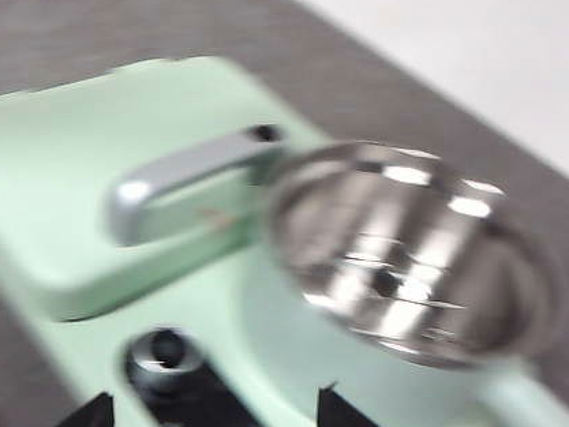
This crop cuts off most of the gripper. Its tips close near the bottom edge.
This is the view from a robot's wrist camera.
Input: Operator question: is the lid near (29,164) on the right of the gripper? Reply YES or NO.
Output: NO
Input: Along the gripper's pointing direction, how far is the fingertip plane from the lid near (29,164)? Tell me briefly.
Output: About 28.3 cm.
